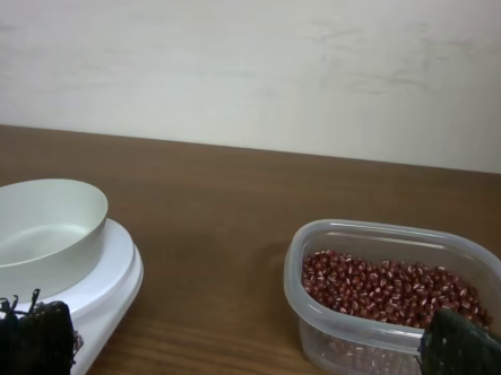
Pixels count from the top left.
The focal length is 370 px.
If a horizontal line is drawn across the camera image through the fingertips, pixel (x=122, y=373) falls below it.
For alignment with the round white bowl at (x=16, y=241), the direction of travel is left.
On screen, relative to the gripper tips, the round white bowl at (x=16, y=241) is higher.
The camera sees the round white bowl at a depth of 32.0 cm.
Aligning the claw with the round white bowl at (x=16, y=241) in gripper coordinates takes 21.0 cm left and 10.2 cm down.
